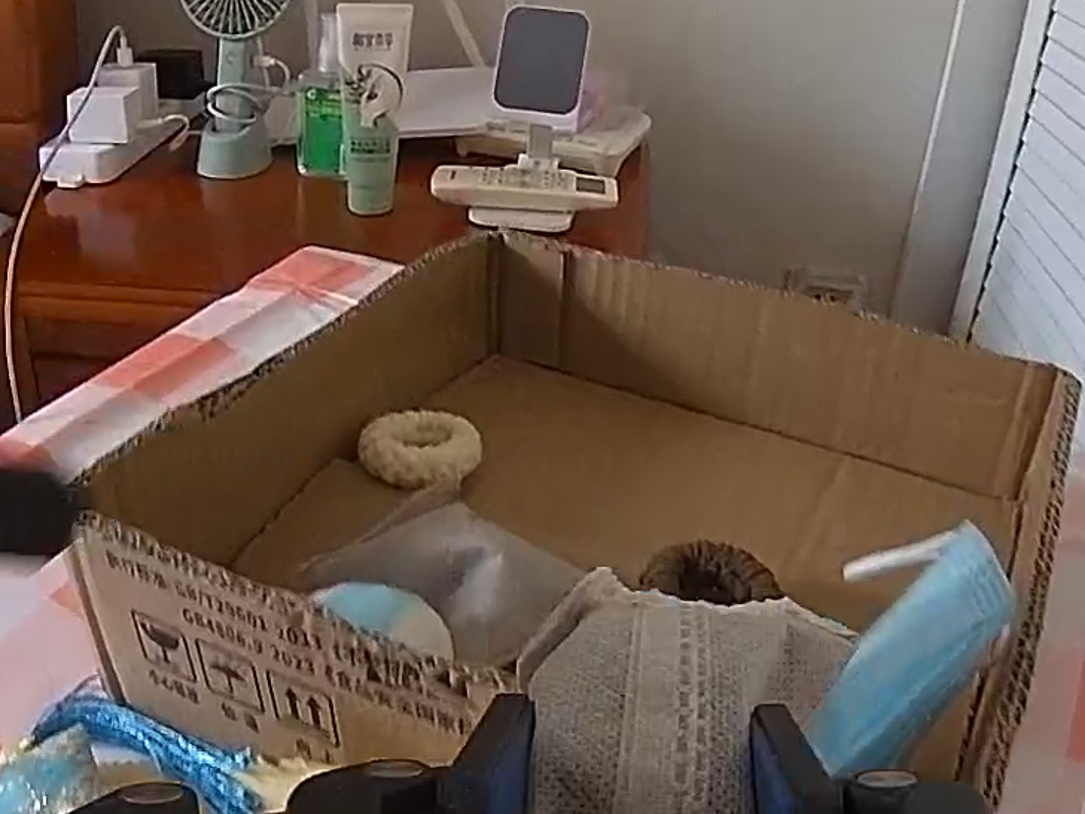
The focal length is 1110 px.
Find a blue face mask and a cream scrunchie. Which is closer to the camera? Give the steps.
Blue face mask: pixel (932, 640), depth ≈ 24.9 cm
Cream scrunchie: pixel (420, 445), depth ≈ 41.5 cm
Comparison: 24.9 < 41.5
Answer: blue face mask
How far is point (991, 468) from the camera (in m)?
0.436
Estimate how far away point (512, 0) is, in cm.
86.2
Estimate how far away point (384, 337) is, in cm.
41.6
